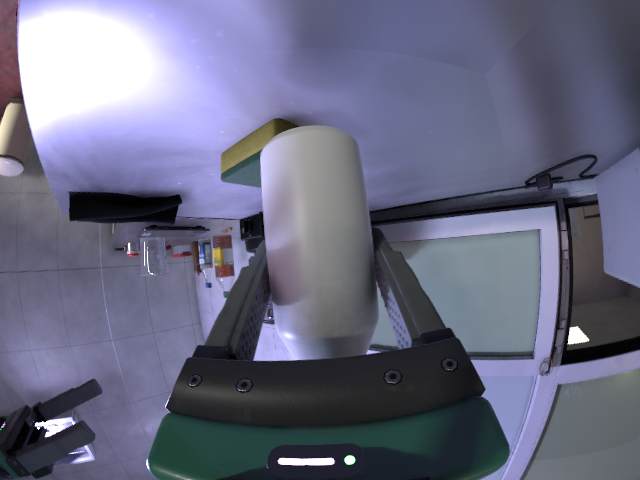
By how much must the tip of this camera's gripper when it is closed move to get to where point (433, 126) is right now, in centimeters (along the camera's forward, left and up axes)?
(4.4, -11.5, 11.9)

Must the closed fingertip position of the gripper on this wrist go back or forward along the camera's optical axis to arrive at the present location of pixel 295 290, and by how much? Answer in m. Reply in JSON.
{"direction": "back", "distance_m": 0.057}

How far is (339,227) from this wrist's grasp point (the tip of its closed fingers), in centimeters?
5.8

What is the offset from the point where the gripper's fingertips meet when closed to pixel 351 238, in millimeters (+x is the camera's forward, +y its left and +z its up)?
(-55, -14, 4)

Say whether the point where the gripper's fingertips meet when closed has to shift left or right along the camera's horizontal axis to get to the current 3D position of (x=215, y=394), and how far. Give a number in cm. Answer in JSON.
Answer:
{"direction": "left", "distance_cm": 2.7}

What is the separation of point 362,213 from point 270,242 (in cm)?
4.8

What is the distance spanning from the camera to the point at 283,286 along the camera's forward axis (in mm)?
115

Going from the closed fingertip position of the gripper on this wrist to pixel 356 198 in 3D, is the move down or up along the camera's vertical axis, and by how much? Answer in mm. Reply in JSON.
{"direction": "up", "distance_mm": 23}

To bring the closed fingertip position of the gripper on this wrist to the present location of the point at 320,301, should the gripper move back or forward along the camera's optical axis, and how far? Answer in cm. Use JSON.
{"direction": "back", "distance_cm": 6.1}

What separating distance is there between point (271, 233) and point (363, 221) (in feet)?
0.15

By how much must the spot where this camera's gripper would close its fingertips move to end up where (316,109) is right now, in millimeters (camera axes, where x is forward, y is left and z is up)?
(11, 4, 109)

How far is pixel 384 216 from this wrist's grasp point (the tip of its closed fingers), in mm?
610

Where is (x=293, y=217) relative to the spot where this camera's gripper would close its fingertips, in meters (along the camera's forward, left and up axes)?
(-0.057, 0.013, 0.013)

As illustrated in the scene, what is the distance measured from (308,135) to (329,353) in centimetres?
10.6

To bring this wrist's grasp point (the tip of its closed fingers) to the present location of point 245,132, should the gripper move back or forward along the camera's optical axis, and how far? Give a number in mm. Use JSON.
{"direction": "forward", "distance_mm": 34}

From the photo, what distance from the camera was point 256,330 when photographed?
10.2 cm

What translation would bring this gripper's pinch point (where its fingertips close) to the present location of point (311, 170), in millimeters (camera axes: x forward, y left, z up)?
(-57, 5, 35)

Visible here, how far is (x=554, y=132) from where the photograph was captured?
0.600 feet

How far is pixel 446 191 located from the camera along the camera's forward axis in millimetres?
531

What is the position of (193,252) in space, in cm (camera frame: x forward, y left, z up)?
(115.0, 65.5, -6.5)
